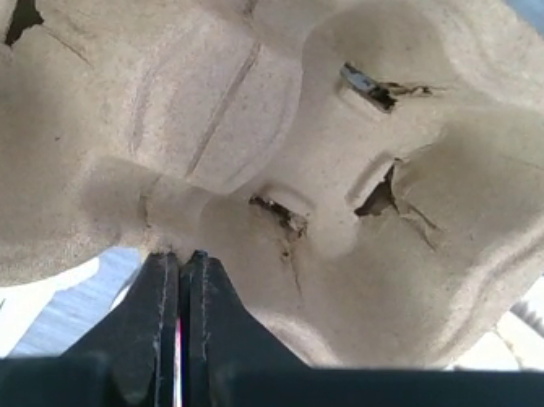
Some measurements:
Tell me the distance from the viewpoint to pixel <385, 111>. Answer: 6.6 inches
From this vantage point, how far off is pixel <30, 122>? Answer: 5.1 inches
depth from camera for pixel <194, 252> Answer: 5.6 inches
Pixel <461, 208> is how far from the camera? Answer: 6.7 inches
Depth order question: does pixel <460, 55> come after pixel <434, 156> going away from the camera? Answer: no
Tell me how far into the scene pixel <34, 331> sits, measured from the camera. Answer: 11.4 inches
